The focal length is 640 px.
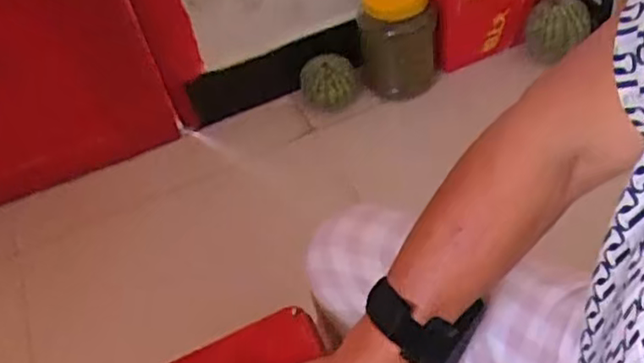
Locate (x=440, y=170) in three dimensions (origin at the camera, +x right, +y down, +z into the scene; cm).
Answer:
(30.9, -2.9, 165.4)

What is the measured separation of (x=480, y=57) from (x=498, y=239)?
4.210ft

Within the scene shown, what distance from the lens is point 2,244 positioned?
1280mm

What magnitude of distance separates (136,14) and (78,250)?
49.8 cm

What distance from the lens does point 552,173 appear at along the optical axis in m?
0.359

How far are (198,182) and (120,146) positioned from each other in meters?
0.207

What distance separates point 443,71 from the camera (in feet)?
5.107

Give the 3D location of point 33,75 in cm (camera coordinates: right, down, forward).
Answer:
(-56.0, -20.5, 124.4)

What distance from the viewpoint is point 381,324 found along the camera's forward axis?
426 millimetres

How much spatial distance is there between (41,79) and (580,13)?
1173mm

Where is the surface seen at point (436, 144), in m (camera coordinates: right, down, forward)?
(0.294, -0.096, 1.632)

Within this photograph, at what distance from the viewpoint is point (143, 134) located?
1412mm

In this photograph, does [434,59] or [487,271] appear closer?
[487,271]

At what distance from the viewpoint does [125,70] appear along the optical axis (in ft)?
4.057

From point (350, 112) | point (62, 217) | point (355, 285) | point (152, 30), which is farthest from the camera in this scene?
point (350, 112)

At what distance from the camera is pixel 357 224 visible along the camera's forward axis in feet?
1.787

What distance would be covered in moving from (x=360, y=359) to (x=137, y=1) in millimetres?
851

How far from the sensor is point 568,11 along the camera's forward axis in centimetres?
143.2

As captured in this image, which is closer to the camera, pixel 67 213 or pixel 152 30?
pixel 152 30

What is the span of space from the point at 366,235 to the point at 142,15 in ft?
2.463

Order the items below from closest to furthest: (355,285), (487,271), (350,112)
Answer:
(487,271) → (355,285) → (350,112)

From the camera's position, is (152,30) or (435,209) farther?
(152,30)

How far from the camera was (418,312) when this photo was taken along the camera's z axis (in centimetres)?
41.1
